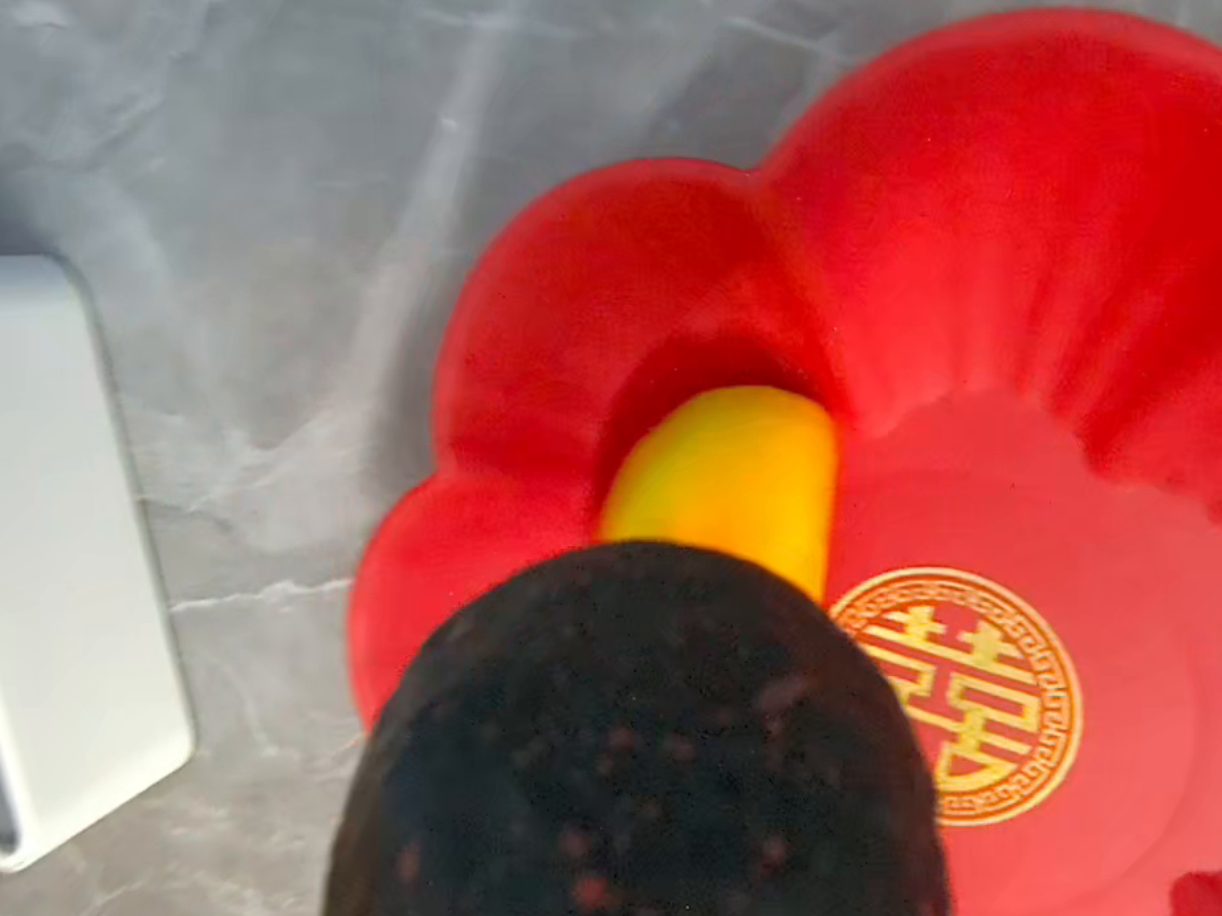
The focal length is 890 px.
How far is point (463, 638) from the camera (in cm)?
7.2
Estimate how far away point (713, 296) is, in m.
0.181
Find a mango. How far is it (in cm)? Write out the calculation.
Pixel: (728, 480)
Edge pixels: (633, 448), (834, 506)
Apparent span = √((834 − 633)² + (506 − 448)²) = 209 px
Real span ≈ 4.3 cm
Depth = focal length × real span / apparent span = 890 × 4.3 / 209 = 18.3 cm
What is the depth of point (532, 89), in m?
0.218
